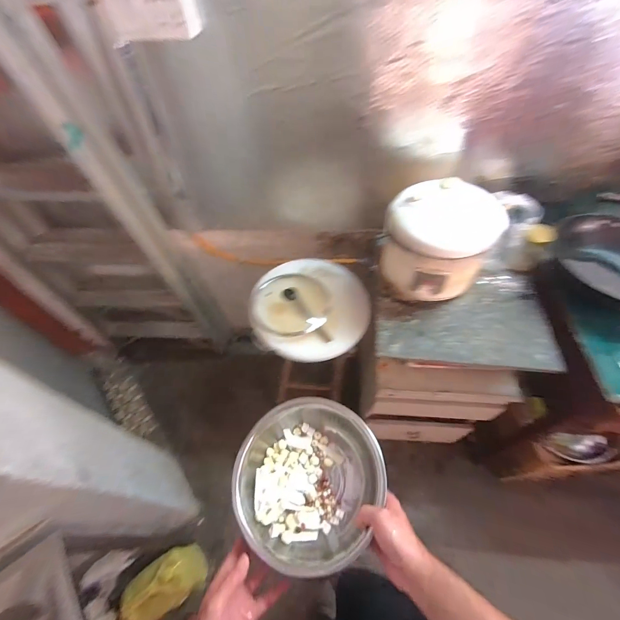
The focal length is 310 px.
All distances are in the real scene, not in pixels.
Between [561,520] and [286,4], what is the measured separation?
202.1 centimetres

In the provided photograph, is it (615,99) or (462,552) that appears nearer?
(615,99)

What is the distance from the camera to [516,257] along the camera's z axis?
932 mm

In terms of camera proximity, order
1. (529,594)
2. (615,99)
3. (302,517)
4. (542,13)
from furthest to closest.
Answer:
(529,594) → (615,99) → (542,13) → (302,517)

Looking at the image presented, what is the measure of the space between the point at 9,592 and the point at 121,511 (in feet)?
0.712

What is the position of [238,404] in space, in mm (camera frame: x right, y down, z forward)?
(-378, 498, 1623)

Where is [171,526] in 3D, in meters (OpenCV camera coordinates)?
(-0.483, 0.756, 1.077)

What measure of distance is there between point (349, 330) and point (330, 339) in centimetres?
6.8

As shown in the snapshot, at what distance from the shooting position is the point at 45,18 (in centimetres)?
67.4

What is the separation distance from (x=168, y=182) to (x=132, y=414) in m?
1.055

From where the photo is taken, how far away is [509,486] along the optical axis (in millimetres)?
1324

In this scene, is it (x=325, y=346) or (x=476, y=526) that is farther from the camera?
(x=476, y=526)

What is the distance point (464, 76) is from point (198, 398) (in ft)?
5.541

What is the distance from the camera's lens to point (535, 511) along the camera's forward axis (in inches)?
51.36

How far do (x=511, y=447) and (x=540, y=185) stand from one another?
104.2cm

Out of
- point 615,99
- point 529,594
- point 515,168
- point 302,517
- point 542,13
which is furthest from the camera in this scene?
point 529,594

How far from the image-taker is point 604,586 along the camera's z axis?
120.4 cm

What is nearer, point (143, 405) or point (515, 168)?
point (515, 168)

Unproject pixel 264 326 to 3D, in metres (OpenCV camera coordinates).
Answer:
(-0.137, 0.049, 0.927)

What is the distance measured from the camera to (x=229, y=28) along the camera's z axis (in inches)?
29.77

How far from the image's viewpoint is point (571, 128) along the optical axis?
870mm

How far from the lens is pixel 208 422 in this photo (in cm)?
161.2

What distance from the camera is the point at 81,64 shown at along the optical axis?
0.755m
